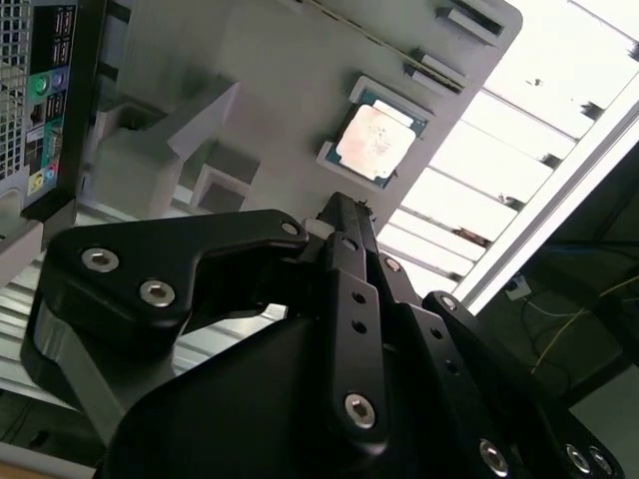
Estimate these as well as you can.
The camera is separated from pixel x=119, y=306 by 6 cm.
The camera is separated from pixel x=427, y=103 by 26 cm.
The camera is separated from pixel x=622, y=271 by 128 cm.
